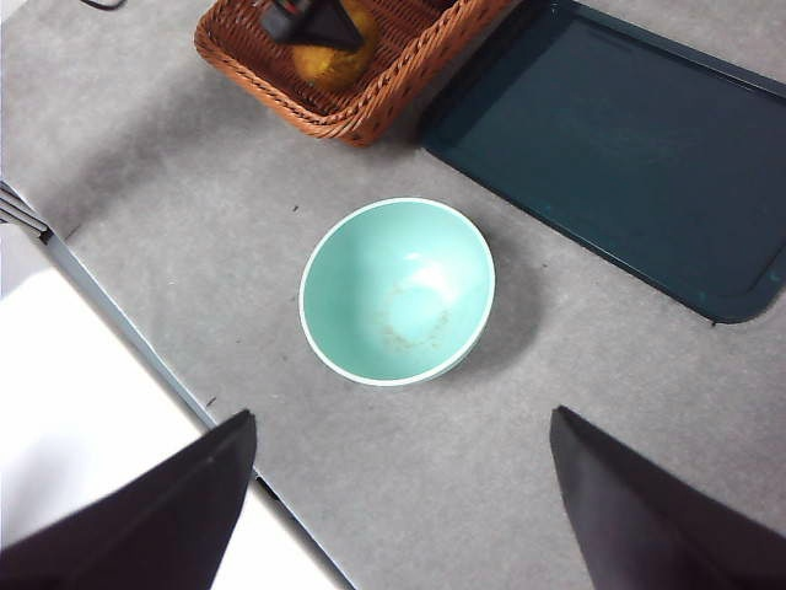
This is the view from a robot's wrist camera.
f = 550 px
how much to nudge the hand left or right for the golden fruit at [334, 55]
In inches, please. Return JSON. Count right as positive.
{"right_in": -2.0}

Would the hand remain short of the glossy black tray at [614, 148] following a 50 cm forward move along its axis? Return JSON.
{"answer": false}

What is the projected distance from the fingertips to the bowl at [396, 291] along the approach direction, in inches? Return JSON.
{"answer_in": 10.0}

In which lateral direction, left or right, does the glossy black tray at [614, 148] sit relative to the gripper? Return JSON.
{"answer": "right"}

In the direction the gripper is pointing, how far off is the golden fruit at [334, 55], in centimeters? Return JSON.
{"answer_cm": 35.2}

